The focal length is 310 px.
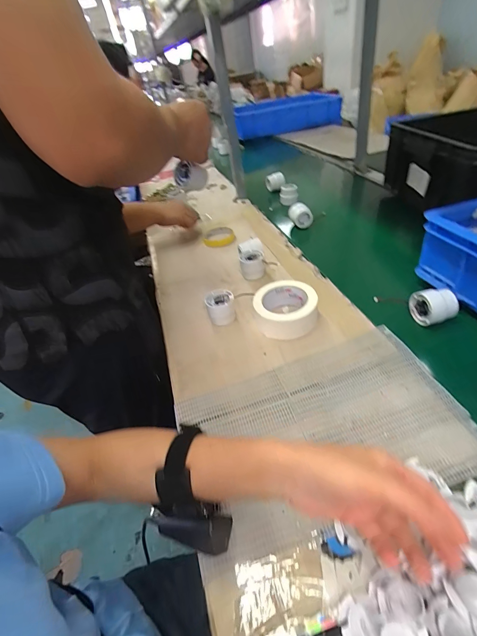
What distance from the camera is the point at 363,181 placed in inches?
43.85

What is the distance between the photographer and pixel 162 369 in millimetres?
526

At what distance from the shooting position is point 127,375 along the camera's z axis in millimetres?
504

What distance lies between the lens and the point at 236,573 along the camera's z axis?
0.997 feet

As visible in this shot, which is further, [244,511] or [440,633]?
[244,511]

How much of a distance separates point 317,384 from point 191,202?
84.9 cm

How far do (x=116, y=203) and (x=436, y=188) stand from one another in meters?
0.694

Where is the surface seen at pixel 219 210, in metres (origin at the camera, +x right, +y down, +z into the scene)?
(-0.064, -0.367, 1.077)

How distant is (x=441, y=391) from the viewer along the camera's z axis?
0.415 meters

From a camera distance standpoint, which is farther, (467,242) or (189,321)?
(189,321)

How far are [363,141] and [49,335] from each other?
111.5 cm

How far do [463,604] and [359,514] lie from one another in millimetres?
98

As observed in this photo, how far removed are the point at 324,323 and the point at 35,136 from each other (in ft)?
1.529

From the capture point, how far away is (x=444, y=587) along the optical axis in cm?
25.2

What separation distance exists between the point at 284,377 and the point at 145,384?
0.234 metres

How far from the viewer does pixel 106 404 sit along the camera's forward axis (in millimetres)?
526

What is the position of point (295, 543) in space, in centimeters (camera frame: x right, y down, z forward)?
(5.9, 23.0, 31.8)

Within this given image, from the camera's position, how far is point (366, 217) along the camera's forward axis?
3.446ft

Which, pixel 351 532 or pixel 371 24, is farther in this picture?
pixel 371 24

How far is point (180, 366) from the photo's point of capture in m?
0.524

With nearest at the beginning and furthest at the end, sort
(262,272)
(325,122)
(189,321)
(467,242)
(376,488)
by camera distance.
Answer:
(376,488) → (467,242) → (189,321) → (262,272) → (325,122)

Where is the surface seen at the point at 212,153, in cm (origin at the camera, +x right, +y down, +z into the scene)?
(-13.6, -87.2, 167.5)

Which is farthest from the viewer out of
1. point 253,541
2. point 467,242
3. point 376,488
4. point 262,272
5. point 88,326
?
point 262,272
